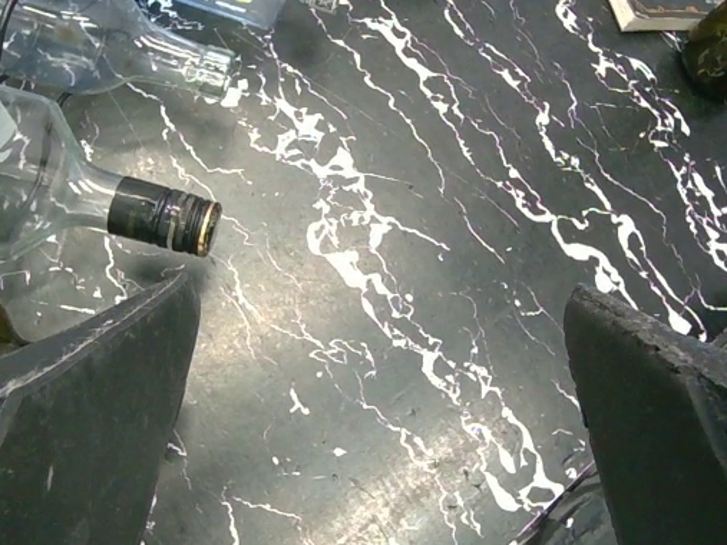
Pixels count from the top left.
Turn this photo upside down. Is the gripper then to the right or left of the dark bottle cap at (162, 217)? -> left
To push the dark bottle cap at (162, 217) toward the gripper, which side of it should your hand go on, left or right, as seen from the camera? -> left
